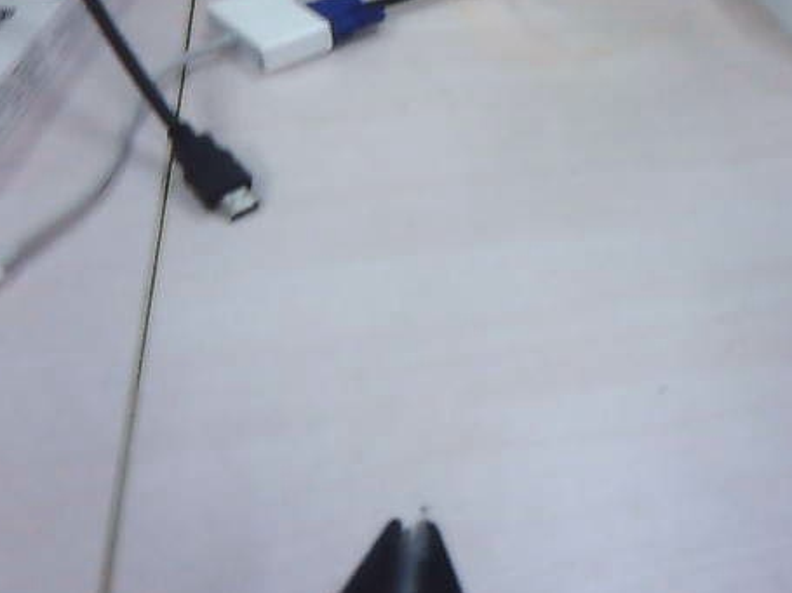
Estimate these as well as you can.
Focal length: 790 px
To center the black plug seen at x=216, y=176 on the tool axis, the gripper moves 10.0 centimeters to the left and 5.4 centimeters down.
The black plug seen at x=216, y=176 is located 24.5 centimeters from the end effector's fingertips.
